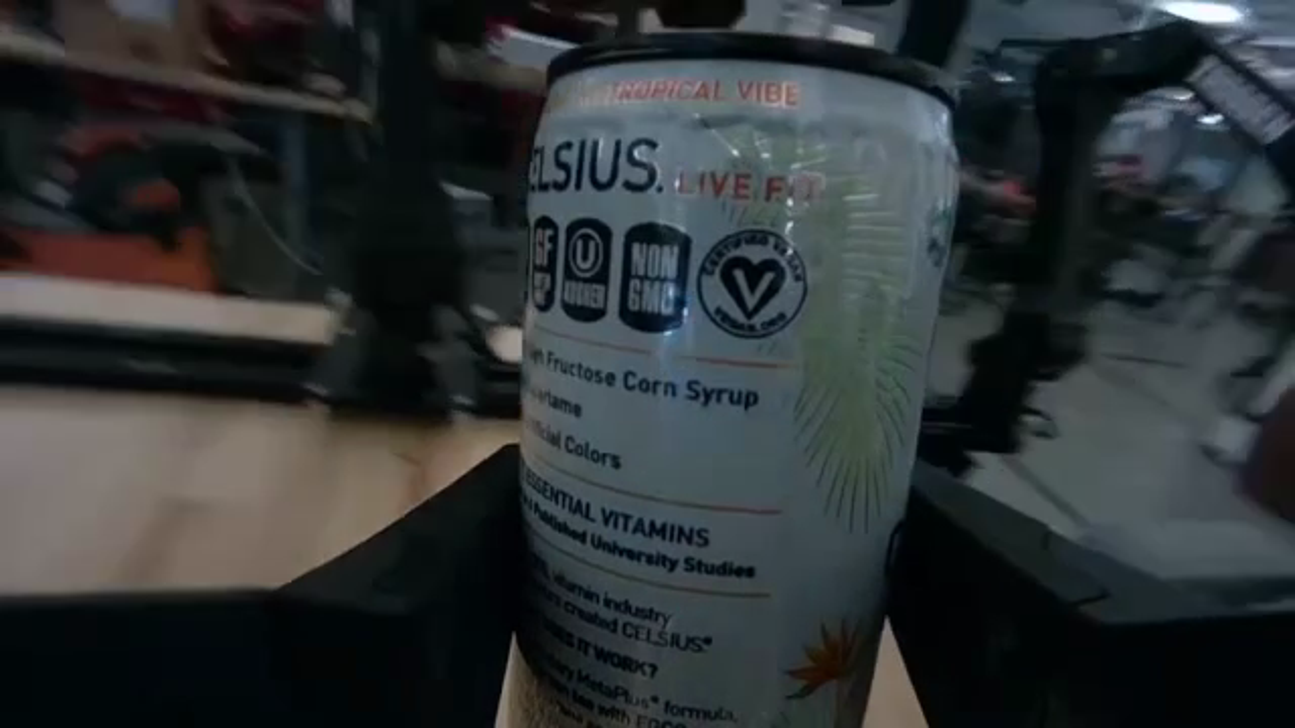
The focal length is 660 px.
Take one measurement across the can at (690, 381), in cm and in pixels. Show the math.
True span ≈ 4.9 cm
Edges: (525, 375), (921, 390)
Span in the image = √((921 - 525)² + (390 - 375)²) = 396 px
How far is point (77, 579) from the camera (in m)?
0.335
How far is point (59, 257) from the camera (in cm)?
186.9
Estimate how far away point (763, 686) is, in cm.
7.6
